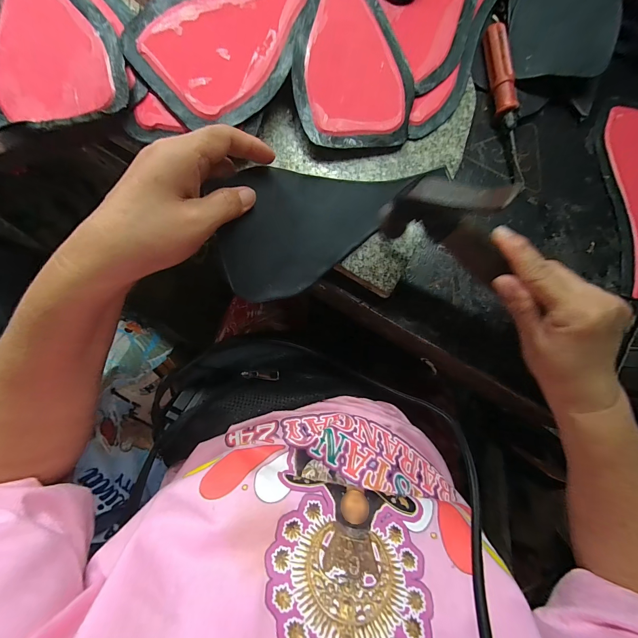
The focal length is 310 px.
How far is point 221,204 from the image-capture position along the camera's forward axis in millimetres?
203

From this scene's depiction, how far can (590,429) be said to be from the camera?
231 millimetres

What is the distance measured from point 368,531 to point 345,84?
36.3 cm

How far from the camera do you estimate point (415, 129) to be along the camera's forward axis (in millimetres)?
295

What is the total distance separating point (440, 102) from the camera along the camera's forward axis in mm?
299

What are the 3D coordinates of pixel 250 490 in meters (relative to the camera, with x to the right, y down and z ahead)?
(-0.048, 0.120, 0.216)

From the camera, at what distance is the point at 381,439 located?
0.30 meters

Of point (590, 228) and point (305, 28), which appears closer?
point (305, 28)

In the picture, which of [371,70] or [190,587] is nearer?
[190,587]

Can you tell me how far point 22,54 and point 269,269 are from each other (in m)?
0.26

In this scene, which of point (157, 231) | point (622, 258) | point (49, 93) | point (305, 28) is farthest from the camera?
point (622, 258)

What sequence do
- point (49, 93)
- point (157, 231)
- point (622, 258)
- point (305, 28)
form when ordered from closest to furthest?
point (157, 231) → point (49, 93) → point (305, 28) → point (622, 258)

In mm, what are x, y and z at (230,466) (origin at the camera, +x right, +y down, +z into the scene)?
(-68, 114, 238)

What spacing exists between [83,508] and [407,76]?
0.46 m

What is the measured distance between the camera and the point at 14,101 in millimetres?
239

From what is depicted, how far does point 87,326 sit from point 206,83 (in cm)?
21.3

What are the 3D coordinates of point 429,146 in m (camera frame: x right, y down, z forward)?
(0.107, -0.165, 0.296)

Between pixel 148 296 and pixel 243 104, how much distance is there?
33.5cm

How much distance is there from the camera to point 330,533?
211 mm

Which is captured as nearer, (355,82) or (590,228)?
(355,82)

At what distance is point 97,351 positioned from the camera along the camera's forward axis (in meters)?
0.23

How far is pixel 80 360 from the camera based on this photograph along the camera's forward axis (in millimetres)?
213

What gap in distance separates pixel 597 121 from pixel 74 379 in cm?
55.1
